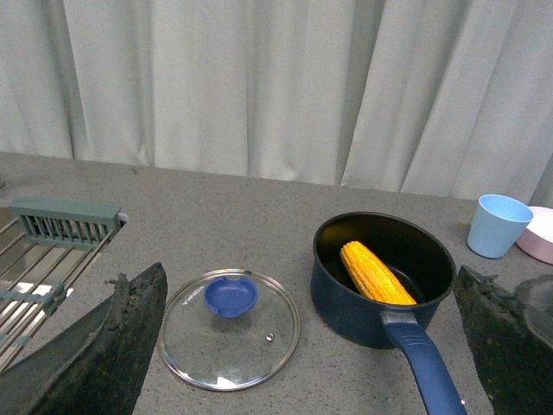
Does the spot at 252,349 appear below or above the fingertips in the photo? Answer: The spot at 252,349 appears below the fingertips in the photo.
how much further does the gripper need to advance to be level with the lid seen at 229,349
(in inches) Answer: It's 7.2 in.
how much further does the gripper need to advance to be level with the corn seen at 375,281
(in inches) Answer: It's 9.2 in.
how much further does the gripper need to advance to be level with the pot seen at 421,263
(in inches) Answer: It's 11.4 in.
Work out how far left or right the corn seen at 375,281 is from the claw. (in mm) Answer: Best guess: 108 mm to the right.
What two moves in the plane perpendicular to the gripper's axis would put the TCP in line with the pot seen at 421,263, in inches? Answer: The in-plane displacement from the gripper axis to the pot seen at 421,263 amounts to 7.3 in to the right and 8.8 in down.
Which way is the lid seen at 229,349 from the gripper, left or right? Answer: I'm going with left.
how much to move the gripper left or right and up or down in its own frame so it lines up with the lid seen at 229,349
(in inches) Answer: Move 2.5 in to the left and 10.3 in down.
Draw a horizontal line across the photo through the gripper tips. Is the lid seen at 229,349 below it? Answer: Yes.
